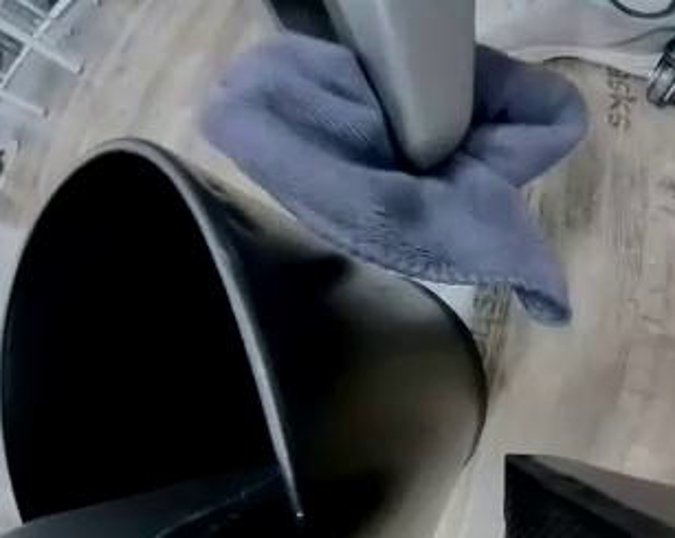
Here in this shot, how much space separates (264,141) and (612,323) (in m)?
0.281

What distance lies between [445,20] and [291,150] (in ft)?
0.155

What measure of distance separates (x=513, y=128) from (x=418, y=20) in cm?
6.3

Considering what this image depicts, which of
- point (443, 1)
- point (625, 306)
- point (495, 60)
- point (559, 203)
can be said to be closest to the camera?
point (443, 1)

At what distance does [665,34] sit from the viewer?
169 mm

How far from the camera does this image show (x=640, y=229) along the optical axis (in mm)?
208

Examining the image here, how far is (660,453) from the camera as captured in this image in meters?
0.164

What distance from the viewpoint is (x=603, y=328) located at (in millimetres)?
212

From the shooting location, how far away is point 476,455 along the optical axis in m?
0.245

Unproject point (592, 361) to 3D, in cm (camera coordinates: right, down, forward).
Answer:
(20.4, 7.5, 21.2)

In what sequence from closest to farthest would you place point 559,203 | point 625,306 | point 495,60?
point 495,60 → point 625,306 → point 559,203

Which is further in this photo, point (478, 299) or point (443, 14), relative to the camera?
point (478, 299)

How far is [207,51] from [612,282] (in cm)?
74.8

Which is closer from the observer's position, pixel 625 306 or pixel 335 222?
pixel 335 222

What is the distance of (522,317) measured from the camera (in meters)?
0.248

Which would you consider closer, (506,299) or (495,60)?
(495,60)

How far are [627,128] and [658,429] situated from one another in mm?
279

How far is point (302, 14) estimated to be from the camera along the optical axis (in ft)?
0.361

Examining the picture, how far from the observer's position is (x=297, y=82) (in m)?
0.079

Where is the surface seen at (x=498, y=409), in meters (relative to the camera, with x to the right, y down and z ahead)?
(0.133, 0.121, 0.244)

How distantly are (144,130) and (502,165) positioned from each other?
736 mm

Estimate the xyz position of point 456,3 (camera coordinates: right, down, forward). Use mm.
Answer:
(24, -63, 63)

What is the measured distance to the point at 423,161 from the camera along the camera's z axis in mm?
94
